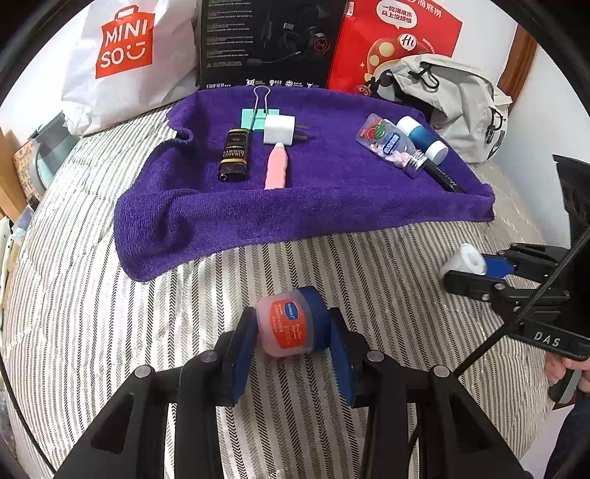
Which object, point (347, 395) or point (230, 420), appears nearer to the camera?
point (347, 395)

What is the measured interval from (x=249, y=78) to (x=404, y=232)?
0.324 meters

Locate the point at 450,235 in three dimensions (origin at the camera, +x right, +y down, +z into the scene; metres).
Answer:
(0.160, -0.020, 0.187)

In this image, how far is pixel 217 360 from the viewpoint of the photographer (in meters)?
0.074

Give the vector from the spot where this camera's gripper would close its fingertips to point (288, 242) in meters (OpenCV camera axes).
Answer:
(-0.002, -0.044, 0.028)

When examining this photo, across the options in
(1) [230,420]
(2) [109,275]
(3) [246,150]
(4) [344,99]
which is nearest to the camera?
(1) [230,420]

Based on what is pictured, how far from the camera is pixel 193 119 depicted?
185 mm

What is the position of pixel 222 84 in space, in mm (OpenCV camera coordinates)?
(-110, -273, 274)

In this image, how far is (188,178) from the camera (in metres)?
0.151

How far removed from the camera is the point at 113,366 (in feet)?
0.314

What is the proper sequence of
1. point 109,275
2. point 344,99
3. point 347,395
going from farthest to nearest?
point 344,99 > point 109,275 > point 347,395

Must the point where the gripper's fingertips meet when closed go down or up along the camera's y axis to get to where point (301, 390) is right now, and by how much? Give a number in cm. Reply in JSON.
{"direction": "down", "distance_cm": 4.0}

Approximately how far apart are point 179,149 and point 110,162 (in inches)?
5.38

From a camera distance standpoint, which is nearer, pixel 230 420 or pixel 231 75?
pixel 230 420

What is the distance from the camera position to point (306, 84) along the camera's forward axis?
29.9cm

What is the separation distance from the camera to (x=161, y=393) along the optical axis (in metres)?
0.061

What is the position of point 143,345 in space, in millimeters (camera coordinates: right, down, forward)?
(-90, 55, 108)

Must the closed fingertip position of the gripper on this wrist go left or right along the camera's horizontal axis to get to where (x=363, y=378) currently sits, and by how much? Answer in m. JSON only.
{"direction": "right", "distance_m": 0.026}

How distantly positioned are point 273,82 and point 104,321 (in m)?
0.384

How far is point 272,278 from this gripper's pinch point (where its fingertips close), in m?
0.027

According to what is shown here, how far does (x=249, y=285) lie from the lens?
138 millimetres

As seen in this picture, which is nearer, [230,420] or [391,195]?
[230,420]

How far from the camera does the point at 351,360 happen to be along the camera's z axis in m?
0.077

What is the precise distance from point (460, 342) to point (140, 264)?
0.234 meters

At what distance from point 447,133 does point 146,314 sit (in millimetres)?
455

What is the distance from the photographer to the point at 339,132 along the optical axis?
242 mm

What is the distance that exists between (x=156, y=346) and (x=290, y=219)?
116mm
